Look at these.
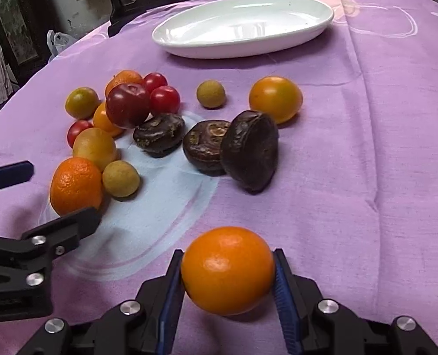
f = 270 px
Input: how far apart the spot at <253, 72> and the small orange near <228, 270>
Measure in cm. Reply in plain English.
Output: Best guess: 22.1 centimetres.
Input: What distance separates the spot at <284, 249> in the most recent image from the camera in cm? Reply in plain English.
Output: 13.1 centimetres from the camera.
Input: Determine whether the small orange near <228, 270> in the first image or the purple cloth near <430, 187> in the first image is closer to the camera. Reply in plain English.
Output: It's the small orange.
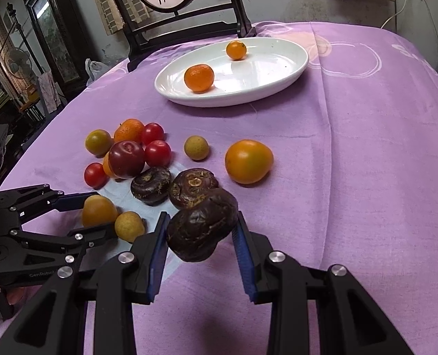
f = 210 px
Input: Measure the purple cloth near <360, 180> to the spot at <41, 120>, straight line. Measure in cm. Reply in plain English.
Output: They're about 383.9 centimetres apart.
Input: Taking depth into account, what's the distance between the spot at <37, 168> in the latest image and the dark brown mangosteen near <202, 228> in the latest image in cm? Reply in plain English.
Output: Estimated: 41.7 centimetres.
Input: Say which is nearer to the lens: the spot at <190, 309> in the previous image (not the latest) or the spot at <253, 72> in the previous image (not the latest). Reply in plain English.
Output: That would be the spot at <190, 309> in the previous image (not the latest).
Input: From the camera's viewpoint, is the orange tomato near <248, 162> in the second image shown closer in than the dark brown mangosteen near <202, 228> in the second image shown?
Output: No.
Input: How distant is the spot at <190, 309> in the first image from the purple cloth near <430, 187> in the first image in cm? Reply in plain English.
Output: About 15.8 centimetres.
